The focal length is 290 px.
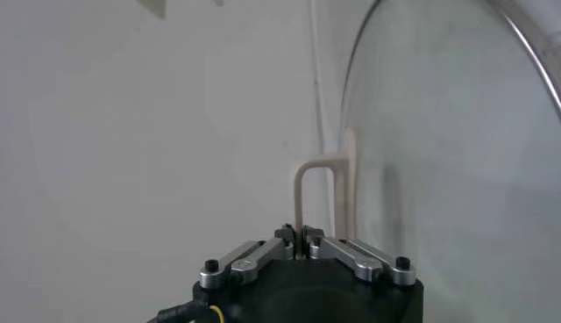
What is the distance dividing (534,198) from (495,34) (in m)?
0.06

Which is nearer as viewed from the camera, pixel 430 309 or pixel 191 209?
pixel 430 309

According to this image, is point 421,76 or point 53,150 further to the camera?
point 53,150

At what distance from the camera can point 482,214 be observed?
12.0 cm

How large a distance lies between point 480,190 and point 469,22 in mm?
68

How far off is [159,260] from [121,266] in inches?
3.08

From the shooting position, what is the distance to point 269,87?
1.772 feet

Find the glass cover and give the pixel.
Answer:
[437,157]

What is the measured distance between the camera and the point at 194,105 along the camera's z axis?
54.1 centimetres

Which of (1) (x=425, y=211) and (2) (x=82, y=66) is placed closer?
(1) (x=425, y=211)

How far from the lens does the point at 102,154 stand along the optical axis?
0.54 metres

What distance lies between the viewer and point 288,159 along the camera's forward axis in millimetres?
558

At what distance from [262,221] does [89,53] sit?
0.45 meters

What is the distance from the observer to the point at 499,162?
0.11 metres

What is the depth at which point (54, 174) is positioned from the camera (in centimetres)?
54.5

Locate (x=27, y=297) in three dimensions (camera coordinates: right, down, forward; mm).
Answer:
(-513, 267, 573)

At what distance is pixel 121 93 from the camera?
1.744 ft

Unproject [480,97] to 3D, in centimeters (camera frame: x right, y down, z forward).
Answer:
(7.8, -2.6, 11.3)
